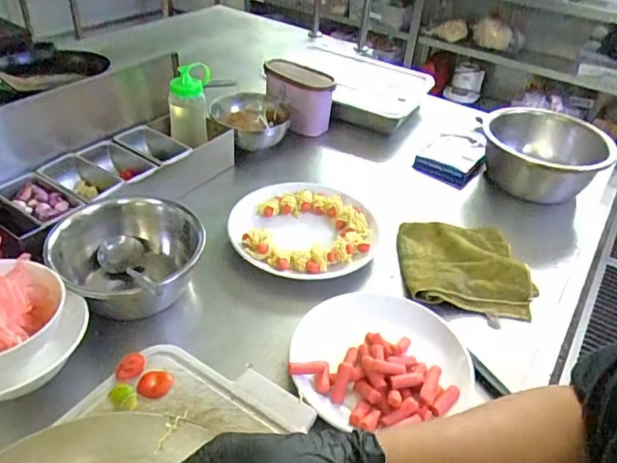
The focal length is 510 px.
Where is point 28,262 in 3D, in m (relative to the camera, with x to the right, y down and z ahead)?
(-0.348, 0.039, 0.625)

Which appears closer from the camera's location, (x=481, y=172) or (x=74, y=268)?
(x=74, y=268)

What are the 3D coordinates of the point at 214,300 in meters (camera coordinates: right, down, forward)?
(-0.145, 0.107, 0.782)

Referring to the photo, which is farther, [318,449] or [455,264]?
[455,264]

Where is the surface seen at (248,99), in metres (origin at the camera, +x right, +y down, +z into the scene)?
(-0.142, -0.311, 1.185)

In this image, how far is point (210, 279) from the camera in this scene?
80.2 centimetres

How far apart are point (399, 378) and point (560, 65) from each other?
2.37 metres

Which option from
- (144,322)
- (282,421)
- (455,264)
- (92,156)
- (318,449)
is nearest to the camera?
(318,449)

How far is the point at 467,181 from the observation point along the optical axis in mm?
1093

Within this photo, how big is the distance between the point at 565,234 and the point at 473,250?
34.0 centimetres

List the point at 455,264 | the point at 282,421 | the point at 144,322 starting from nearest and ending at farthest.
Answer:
1. the point at 282,421
2. the point at 144,322
3. the point at 455,264

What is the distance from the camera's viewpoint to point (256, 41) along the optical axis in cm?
191.7

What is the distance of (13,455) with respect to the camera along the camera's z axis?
47.8 centimetres

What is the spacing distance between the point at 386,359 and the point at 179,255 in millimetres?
375

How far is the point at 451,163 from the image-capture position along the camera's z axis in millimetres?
1110

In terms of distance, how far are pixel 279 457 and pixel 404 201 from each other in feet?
3.18

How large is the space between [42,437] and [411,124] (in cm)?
107.1

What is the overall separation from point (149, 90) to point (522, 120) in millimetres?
817

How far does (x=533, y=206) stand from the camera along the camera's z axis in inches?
39.55

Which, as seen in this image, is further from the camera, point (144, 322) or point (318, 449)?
point (144, 322)

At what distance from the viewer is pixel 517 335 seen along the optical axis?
760 mm

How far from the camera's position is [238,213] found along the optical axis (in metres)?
0.90

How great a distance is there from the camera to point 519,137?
1.08 m
